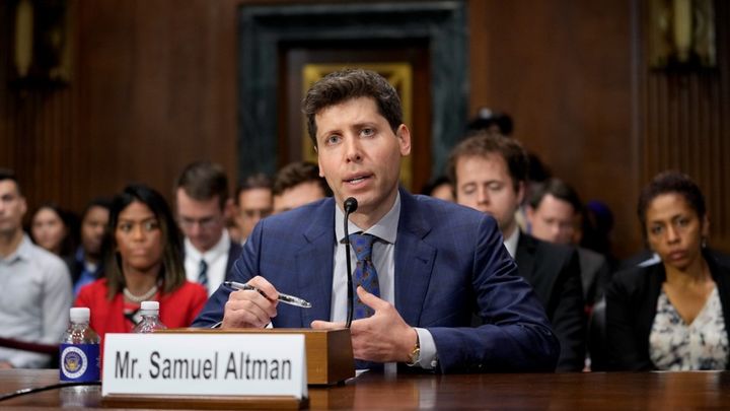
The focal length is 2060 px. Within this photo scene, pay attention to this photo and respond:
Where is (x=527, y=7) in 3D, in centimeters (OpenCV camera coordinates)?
(114, -139, 1445)

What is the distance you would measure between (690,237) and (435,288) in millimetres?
2772

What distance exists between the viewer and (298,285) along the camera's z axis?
211 inches

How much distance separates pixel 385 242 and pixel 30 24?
9862 mm

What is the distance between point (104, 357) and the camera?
12.5ft

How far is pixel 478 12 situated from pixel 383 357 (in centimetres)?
1006

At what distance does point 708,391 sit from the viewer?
4089 mm

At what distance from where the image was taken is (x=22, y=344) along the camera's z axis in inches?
315

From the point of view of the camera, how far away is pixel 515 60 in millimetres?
14475

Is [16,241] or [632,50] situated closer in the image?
[16,241]

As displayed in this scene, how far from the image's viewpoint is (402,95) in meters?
15.4

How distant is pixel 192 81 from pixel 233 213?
2840 mm

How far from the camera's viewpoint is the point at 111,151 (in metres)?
15.2

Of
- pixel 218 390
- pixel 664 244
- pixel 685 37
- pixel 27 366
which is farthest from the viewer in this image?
pixel 685 37

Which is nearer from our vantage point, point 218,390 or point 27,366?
point 218,390

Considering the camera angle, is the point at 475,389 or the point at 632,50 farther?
the point at 632,50

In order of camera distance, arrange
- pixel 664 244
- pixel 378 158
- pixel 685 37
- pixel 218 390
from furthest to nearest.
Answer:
pixel 685 37
pixel 664 244
pixel 378 158
pixel 218 390

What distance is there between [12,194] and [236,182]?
4.20 m

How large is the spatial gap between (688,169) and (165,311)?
6412 mm

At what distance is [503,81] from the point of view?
14.5 meters

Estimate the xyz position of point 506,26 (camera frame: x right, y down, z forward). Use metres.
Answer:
(0.99, -1.25, 14.48)

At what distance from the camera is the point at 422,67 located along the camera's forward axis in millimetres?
15292

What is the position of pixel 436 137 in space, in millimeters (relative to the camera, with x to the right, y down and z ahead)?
(510, -485, 14710)
